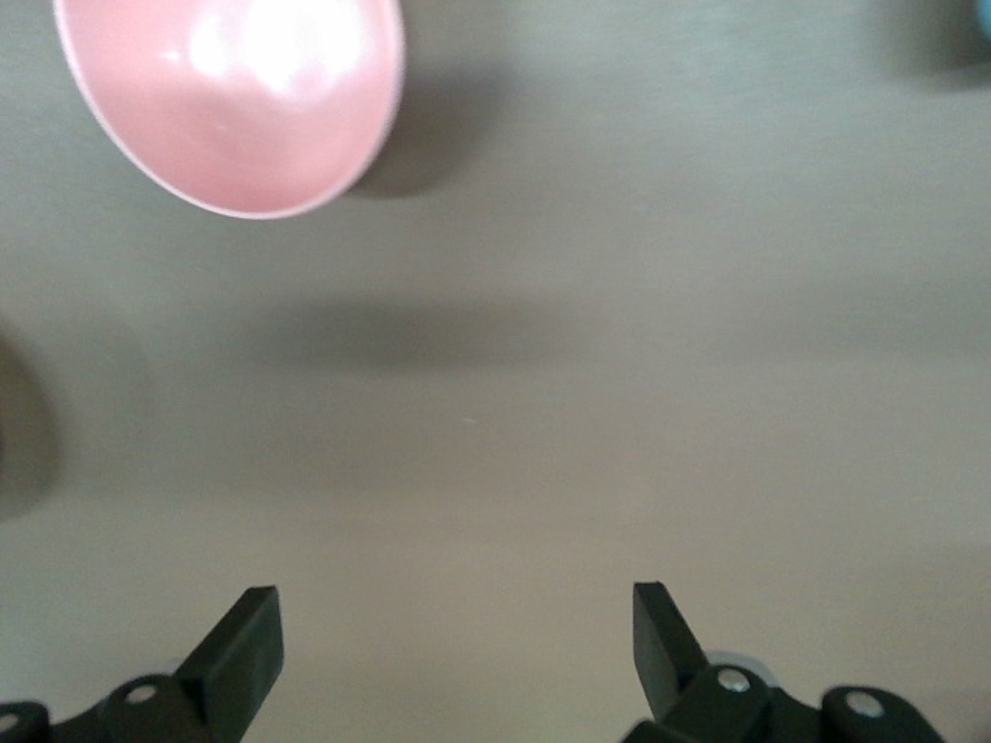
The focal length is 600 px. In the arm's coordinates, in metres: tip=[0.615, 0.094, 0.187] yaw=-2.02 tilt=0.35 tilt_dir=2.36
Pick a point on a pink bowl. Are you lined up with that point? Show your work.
Pink bowl: pixel (256, 107)
Going straight down, the gripper lands at: (516, 331)
Gap right in the image: about -0.127 m
Gap up in the image: about 0.119 m
Image right, in the arm's axes = (cos(yaw), sin(yaw)) = (cos(-2.02), sin(-2.02)) = (-0.434, -0.901)
Image up, in the arm's axes = (-sin(yaw), cos(yaw)) = (0.901, -0.434)
Move = gap right * image right + gap up * image up = -0.127 * (-0.434, -0.901) + 0.119 * (0.901, -0.434) = (0.162, 0.063) m
Target = tip + move = (0.615, 0.094) + (0.162, 0.063) = (0.777, 0.157) m
Length of the move = sqrt(0.162^2 + 0.063^2) = 0.174 m
Lined up (within 0.02 m)? 0.174 >= 0.02, so no
